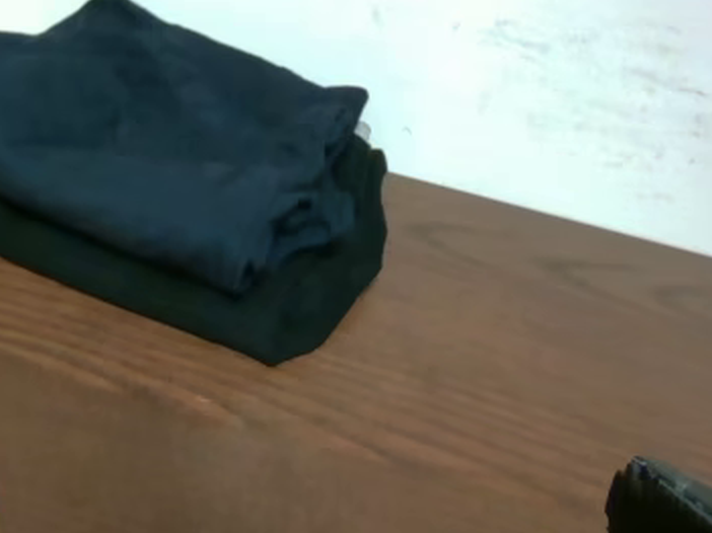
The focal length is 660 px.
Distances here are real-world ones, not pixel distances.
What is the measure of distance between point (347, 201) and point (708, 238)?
1.343 feet

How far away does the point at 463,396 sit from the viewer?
387 mm

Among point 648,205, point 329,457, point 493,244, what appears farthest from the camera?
point 648,205

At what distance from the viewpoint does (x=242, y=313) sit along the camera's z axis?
0.36 m

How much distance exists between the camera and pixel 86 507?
264 mm

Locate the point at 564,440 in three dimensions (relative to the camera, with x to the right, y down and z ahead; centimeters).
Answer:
(11.5, 9.7, 37.7)

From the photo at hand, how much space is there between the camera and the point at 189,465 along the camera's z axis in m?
0.29

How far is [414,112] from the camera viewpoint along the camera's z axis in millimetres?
597

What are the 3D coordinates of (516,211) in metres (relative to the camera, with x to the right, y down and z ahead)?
(0.147, -0.051, 0.624)

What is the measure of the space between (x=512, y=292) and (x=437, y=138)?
179 mm

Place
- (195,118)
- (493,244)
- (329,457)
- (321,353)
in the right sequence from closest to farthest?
(329,457) < (321,353) < (195,118) < (493,244)

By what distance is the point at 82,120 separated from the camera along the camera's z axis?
39.4 centimetres

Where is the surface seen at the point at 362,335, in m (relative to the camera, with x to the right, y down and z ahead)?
(0.003, 0.042, 0.407)

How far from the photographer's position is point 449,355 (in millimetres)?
415

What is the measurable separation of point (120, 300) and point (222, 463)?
12.0 centimetres

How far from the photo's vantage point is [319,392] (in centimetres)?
35.6

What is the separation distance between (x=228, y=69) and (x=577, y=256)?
331 mm

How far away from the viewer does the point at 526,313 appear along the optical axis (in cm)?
48.0

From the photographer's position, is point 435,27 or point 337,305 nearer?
point 337,305

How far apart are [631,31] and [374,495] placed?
44.1 centimetres

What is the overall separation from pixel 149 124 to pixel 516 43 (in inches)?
12.38

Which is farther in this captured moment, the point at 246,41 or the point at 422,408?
the point at 246,41

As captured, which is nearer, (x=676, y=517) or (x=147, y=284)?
(x=676, y=517)
